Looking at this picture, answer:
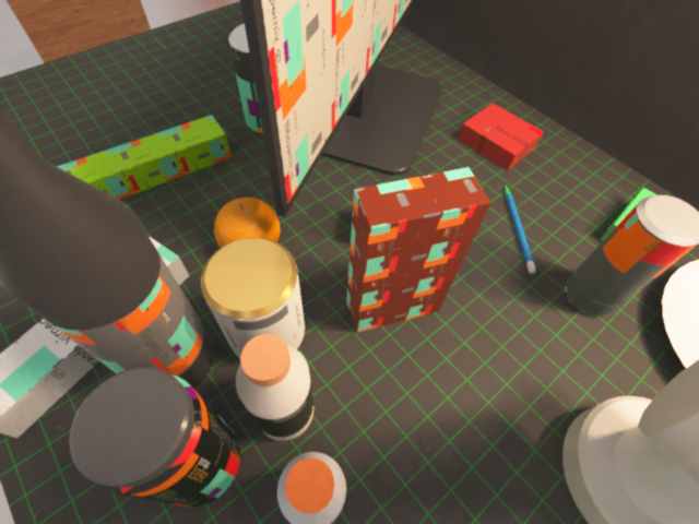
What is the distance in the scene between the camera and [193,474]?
248 mm

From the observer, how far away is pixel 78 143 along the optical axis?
1.792 feet

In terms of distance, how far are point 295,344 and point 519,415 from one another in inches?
8.41

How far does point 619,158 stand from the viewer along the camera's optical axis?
61.4 cm

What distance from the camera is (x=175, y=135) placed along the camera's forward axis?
1.656 ft

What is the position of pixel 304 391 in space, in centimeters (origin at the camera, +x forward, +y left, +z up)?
(28.5, 3.1, -9.0)

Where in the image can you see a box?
[410,245]

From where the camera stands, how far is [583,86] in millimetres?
601

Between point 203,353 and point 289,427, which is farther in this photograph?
point 203,353

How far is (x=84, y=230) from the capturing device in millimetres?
209

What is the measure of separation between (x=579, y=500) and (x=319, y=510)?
0.22m

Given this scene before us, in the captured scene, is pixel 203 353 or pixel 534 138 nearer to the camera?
pixel 203 353

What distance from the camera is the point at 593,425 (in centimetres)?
33.7

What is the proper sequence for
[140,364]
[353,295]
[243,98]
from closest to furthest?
[140,364], [353,295], [243,98]

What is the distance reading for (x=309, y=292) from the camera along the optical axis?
435 mm

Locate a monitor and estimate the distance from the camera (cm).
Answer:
(323,82), 36.9 cm

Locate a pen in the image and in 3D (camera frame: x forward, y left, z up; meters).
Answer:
[520, 233], at (0.481, -0.199, 0.034)

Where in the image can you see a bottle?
(275, 386)

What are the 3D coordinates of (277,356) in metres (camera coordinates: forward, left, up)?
(0.258, 0.045, -0.059)

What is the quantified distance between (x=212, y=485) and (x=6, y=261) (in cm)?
19.5

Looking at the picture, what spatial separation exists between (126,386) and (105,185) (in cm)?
32.6
